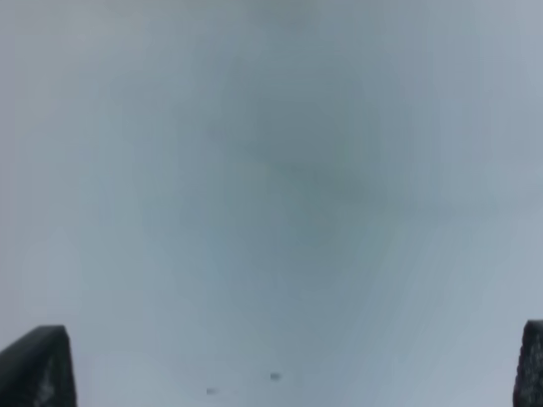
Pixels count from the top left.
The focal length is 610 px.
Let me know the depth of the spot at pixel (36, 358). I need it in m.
approximately 0.102m
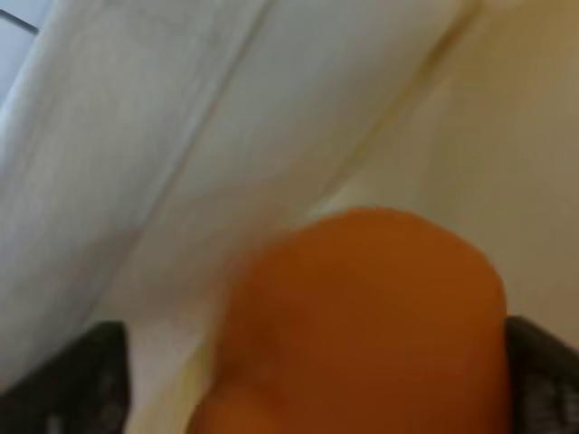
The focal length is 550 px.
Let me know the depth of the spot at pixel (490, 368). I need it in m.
approximately 0.106m
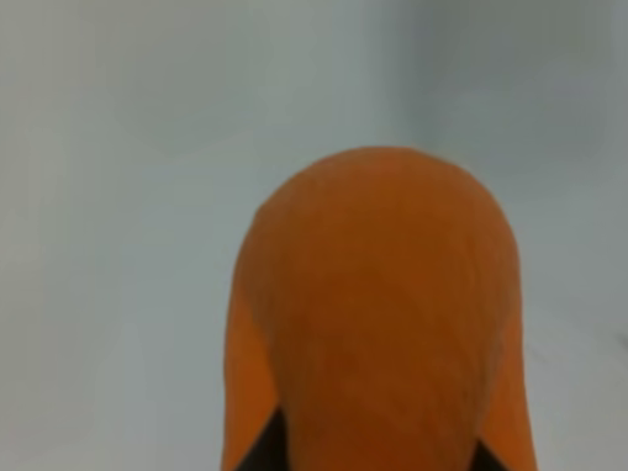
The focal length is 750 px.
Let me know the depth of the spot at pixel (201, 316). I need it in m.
approximately 0.289m
